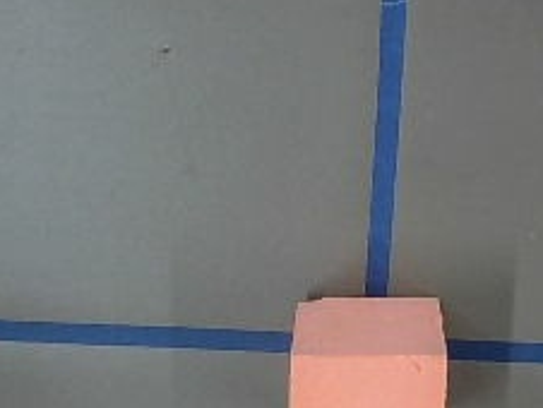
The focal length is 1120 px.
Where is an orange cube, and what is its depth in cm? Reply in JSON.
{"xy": [366, 356], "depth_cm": 43.1}
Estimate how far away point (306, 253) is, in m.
0.483
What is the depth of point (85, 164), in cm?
47.0
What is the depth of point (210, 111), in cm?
46.6
